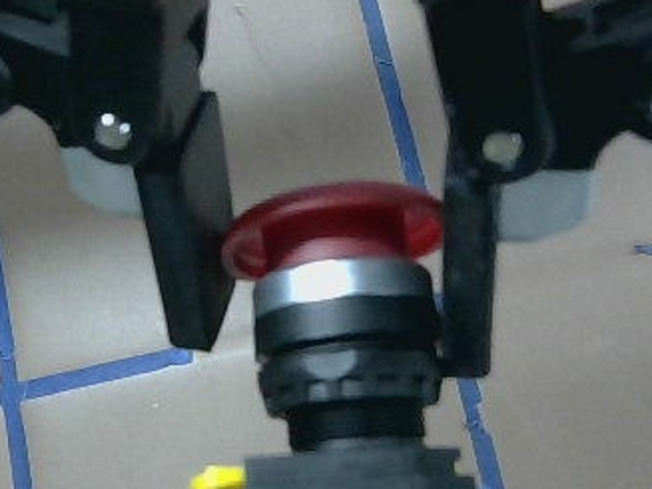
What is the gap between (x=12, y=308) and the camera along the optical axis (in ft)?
1.66

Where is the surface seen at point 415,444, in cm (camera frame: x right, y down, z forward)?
(1.4, 3.0, 14.1)

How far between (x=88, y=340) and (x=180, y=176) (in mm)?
378

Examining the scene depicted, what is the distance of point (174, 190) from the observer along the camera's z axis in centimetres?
14.2

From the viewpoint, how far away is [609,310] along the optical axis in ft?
1.58

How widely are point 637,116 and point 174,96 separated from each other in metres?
0.07

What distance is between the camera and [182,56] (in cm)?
13.5

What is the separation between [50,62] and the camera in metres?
0.13

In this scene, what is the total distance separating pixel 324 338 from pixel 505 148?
3.8cm

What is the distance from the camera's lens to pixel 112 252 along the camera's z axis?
0.51m

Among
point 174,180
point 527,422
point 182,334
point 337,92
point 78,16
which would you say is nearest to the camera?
point 78,16

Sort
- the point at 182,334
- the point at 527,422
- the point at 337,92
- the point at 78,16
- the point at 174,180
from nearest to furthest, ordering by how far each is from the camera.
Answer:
the point at 78,16 < the point at 174,180 < the point at 182,334 < the point at 527,422 < the point at 337,92

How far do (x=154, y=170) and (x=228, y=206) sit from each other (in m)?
0.02

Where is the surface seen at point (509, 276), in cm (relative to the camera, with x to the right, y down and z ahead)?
(9.6, 1.7, 49.0)

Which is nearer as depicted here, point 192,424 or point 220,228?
point 220,228

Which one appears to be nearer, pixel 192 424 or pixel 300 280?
pixel 300 280

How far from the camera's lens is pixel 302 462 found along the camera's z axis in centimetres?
13.5

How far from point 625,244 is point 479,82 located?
1.276ft

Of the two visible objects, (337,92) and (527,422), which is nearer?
(527,422)

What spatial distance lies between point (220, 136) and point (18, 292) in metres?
0.39

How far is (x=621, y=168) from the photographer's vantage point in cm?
49.7

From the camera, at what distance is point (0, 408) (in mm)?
494

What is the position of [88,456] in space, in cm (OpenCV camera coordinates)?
(-12.5, 11.1, 48.5)
